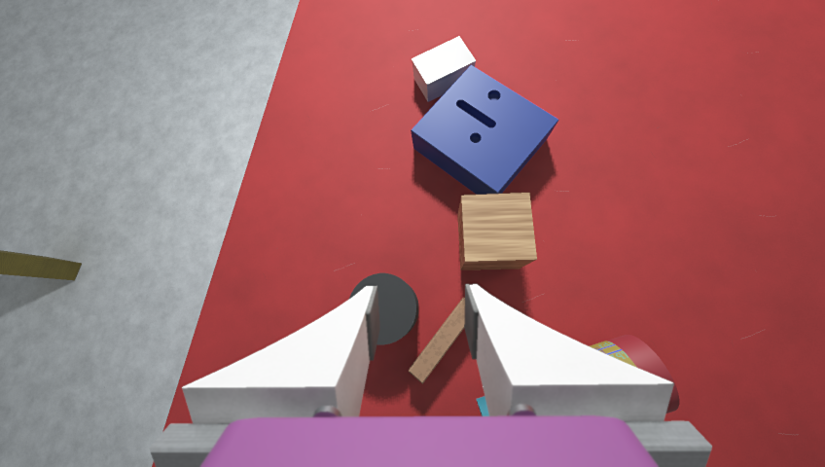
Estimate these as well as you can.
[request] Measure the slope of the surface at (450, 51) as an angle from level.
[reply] 0°
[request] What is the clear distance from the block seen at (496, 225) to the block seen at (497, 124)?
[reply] 0.7 cm
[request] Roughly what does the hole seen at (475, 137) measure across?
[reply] 0.9 cm
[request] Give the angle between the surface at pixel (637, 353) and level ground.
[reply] 43°
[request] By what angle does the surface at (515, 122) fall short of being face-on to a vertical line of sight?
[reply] 0°
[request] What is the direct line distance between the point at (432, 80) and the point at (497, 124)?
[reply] 7.2 cm
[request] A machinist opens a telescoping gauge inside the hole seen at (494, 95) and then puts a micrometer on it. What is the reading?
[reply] 1.1 cm
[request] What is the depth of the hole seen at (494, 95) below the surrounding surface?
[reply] 0.5 cm
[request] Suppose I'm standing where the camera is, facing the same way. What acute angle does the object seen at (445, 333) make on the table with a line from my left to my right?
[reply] 51°
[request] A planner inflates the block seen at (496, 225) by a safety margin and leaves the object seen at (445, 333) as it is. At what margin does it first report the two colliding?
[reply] 2.2 cm
